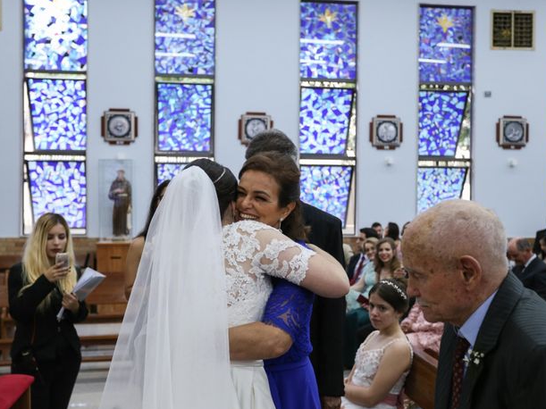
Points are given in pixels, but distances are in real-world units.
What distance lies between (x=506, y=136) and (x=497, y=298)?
14.4 m

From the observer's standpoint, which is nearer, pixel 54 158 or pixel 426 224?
pixel 426 224

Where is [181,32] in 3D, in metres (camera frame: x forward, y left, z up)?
(14.47, 1.74, 3.28)

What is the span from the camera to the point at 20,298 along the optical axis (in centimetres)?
394

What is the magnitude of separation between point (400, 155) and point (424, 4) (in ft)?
10.2

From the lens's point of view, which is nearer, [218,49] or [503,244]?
[503,244]

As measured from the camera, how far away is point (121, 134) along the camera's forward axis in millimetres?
14017

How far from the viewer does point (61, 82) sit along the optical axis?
46.4ft

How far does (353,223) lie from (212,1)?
5111mm

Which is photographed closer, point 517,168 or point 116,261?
point 116,261

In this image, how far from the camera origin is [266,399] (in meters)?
2.21

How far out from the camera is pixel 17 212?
13.8 meters

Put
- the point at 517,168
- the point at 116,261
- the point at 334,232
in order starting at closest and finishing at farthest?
the point at 334,232 < the point at 116,261 < the point at 517,168

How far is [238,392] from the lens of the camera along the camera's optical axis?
2.19 m

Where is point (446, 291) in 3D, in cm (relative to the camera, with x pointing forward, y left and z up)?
(164, -37, -19)

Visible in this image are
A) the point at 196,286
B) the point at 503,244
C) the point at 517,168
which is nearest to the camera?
the point at 503,244

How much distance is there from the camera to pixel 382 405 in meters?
3.96

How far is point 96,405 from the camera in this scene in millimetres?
6129

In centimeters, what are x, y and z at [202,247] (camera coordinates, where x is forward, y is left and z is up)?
(215, 20, -12)

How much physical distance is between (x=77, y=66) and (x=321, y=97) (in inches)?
185

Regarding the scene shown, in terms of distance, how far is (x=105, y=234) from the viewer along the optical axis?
544 inches

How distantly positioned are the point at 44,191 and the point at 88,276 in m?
10.6

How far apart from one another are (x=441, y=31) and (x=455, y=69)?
808 mm
